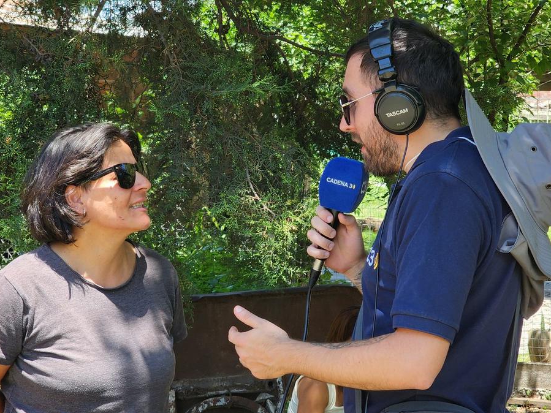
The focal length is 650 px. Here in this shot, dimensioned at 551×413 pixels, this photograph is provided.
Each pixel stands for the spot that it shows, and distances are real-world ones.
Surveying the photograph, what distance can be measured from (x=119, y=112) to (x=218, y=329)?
165 cm

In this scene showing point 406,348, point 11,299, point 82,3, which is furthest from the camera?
point 82,3

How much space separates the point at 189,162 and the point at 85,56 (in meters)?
0.68

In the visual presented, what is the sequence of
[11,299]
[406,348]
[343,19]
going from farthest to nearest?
[343,19] → [11,299] → [406,348]

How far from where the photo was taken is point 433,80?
1.89 m

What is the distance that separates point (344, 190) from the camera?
6.98ft

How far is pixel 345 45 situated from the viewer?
158 inches

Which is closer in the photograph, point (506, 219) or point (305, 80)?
point (506, 219)

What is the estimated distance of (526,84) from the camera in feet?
15.8

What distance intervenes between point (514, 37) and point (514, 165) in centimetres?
355

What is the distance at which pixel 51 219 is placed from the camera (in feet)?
8.18

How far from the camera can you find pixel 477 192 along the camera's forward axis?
159cm

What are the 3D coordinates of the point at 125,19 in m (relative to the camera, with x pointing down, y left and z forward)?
(-0.92, 0.73, 3.19)

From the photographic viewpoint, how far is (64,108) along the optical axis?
119 inches

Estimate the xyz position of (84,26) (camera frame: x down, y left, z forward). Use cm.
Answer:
(-85, 90, 309)

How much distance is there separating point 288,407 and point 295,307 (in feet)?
2.17

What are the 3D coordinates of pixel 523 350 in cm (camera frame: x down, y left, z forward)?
(164, -282, 742)

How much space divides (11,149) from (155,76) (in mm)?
791

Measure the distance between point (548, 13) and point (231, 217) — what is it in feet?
11.9

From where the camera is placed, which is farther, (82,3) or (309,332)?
(309,332)

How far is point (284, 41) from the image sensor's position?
13.3ft

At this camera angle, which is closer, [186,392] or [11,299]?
[11,299]

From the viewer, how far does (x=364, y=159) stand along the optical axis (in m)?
2.05
